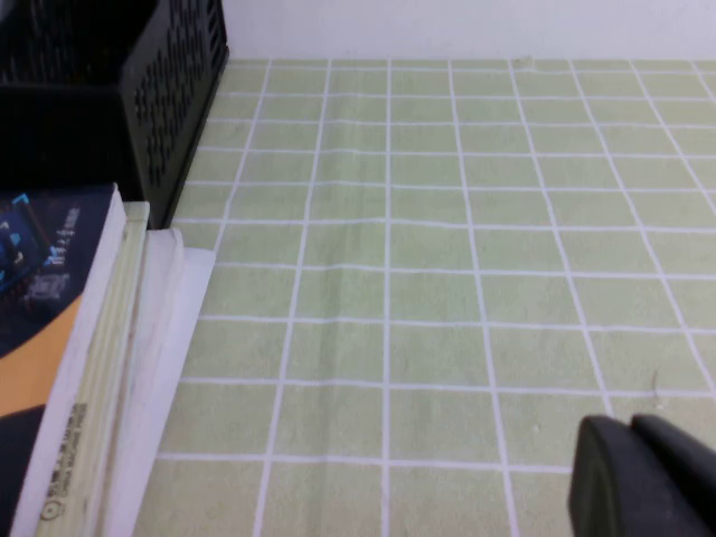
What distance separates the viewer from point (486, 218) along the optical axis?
36.8 centimetres

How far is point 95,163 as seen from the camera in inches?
11.96

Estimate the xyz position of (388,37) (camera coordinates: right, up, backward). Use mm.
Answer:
(30, 179, -508)

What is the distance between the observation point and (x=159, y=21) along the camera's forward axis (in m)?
0.35

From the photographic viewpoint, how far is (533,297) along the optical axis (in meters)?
0.32

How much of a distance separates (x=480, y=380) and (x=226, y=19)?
0.35 m

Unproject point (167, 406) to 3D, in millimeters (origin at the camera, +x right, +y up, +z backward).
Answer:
(-71, -51, -265)

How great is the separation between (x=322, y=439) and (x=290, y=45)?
1.139ft

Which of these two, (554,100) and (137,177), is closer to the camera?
(137,177)

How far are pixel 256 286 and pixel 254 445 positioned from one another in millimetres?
90

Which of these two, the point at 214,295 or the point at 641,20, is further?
the point at 641,20

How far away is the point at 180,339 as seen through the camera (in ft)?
0.94

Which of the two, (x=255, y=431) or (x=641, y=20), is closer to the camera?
(x=255, y=431)

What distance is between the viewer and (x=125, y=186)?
31.3cm

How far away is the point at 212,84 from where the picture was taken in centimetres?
46.1

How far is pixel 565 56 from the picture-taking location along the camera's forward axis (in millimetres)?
510

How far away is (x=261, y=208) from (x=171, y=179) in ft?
0.16
